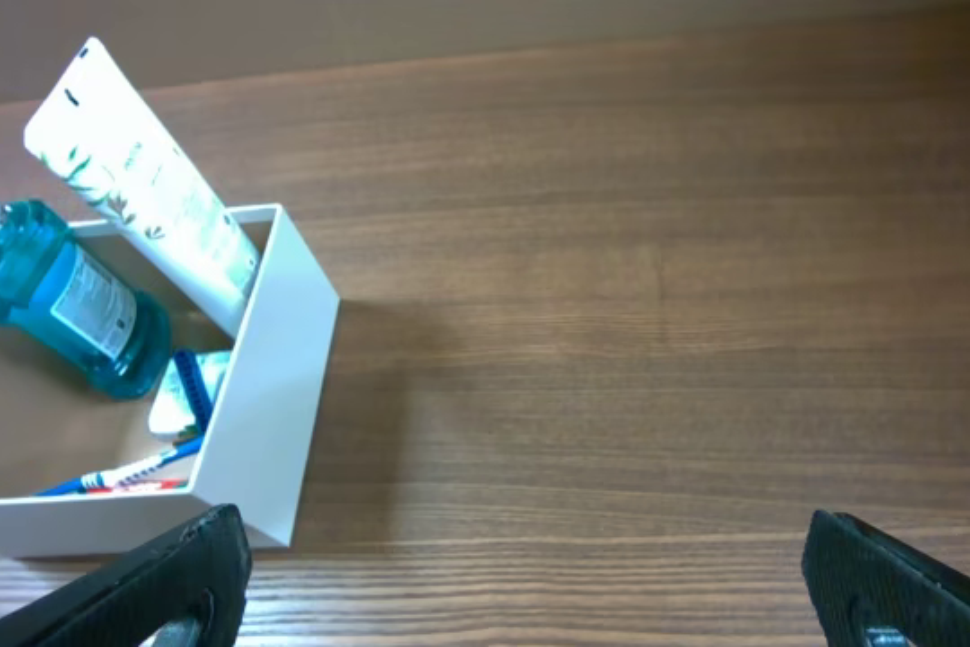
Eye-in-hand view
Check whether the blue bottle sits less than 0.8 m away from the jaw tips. Yep
